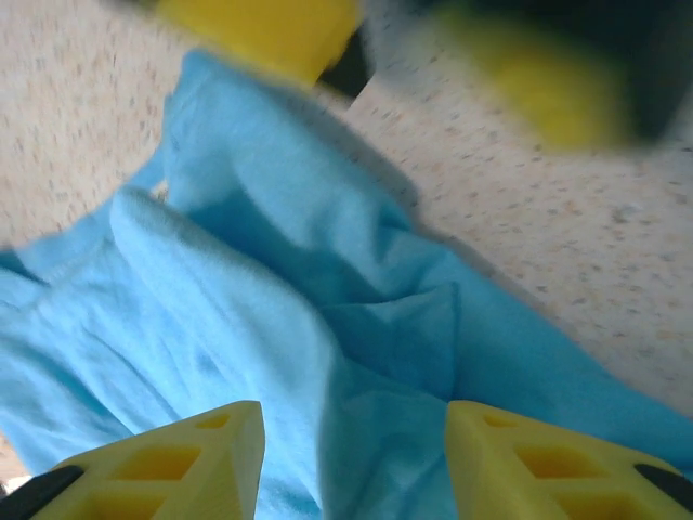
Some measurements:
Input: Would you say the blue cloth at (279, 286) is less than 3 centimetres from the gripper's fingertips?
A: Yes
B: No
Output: B
